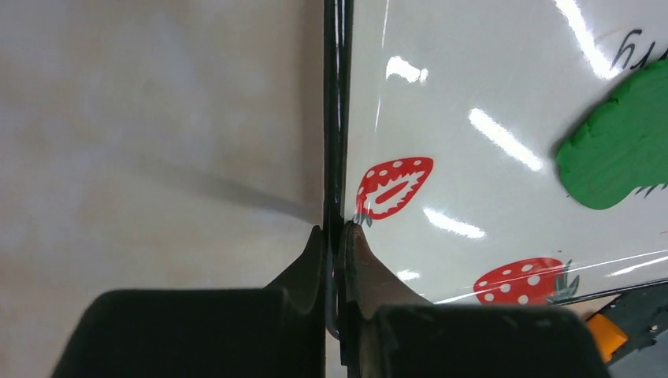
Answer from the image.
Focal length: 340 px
How far is pixel (594, 228) from where the picture was taken?

Its depth is about 21.1 cm.

Nearer to camera: pixel (83, 139), or pixel (236, 265)?

Going with pixel (83, 139).

Which would the camera see as farther away: pixel (46, 29) or pixel (652, 338)?

I think pixel (652, 338).

Distance of pixel (93, 197) from the lens?

Close to 12.3 cm.

